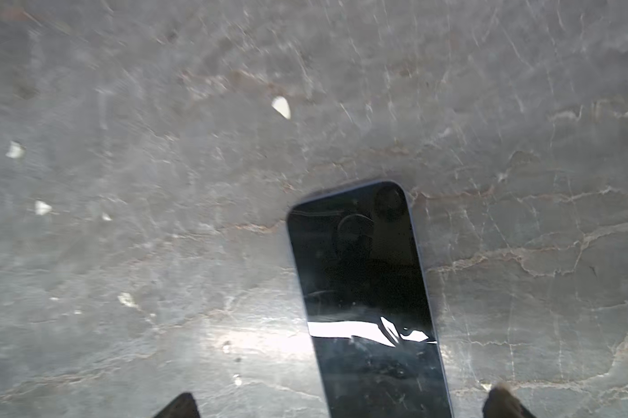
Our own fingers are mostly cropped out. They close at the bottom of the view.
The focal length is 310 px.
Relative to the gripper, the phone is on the right.
